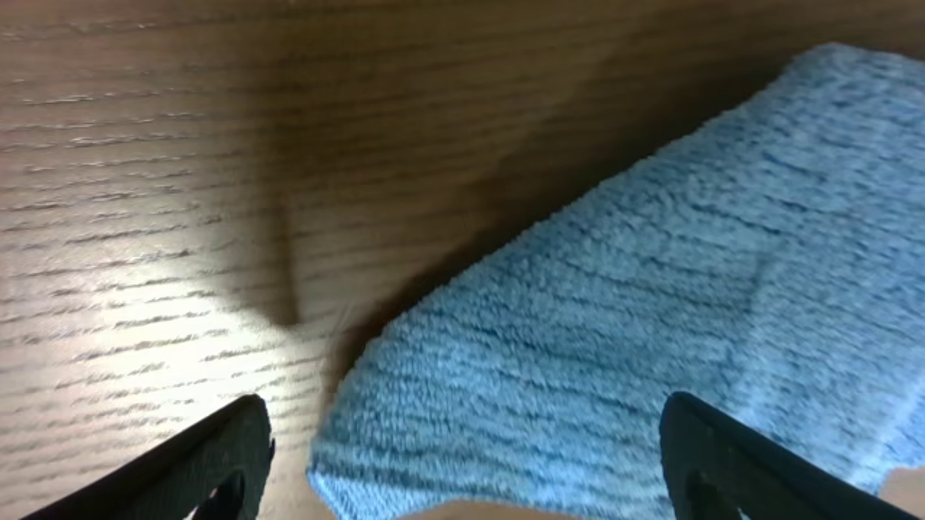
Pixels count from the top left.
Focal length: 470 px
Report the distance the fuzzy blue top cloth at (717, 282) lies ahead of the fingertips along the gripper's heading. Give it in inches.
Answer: 1.1 in.
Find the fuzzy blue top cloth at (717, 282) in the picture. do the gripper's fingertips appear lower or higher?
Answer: Lower.
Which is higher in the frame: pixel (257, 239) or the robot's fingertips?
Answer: Pixel (257, 239).
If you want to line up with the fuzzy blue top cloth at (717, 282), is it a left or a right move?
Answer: Right.
